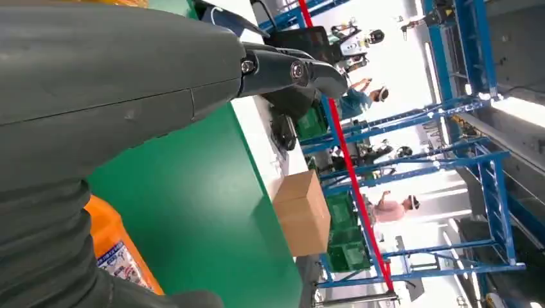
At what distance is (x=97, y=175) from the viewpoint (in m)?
0.362

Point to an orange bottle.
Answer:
(119, 254)
